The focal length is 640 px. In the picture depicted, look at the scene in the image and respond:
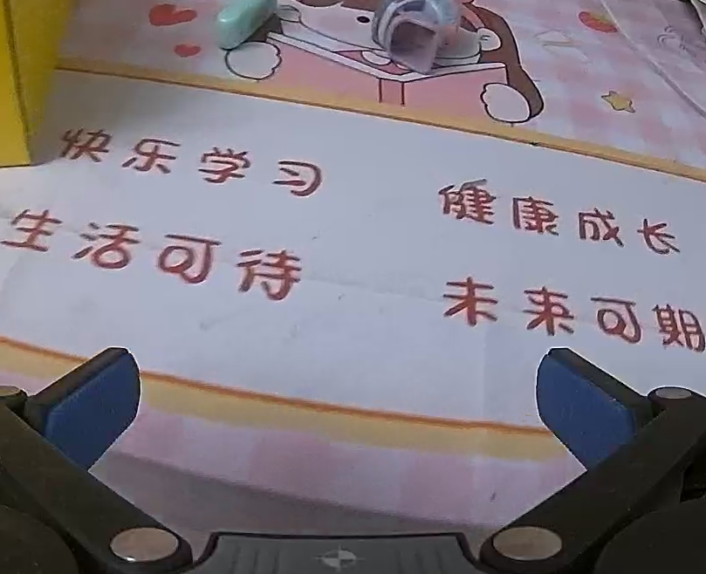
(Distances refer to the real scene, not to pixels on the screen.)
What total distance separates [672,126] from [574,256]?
0.18 meters

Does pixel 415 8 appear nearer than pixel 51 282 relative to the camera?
No

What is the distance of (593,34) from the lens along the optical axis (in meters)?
0.49

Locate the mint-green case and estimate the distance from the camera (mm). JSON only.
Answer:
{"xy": [245, 16], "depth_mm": 376}

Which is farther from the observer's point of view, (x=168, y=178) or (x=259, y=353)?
(x=168, y=178)

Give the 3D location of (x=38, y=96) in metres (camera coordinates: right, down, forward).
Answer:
(-0.165, -0.096, 0.303)

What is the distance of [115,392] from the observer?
12.0 cm

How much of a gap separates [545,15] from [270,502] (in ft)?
1.50

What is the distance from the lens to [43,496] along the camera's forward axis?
2.48 inches

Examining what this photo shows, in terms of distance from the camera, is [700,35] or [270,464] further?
[700,35]

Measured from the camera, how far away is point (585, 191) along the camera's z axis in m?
0.35

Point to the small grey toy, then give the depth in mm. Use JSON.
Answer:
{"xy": [412, 23], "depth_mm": 380}

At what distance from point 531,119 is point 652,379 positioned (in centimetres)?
18.9

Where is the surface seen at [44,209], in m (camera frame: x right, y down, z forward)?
(-0.142, -0.033, 0.276)

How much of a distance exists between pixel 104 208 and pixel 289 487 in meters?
0.15

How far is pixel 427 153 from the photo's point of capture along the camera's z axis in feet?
1.13

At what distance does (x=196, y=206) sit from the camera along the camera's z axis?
0.960 ft

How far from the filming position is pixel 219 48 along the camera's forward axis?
0.38 metres

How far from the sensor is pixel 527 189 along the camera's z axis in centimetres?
33.8
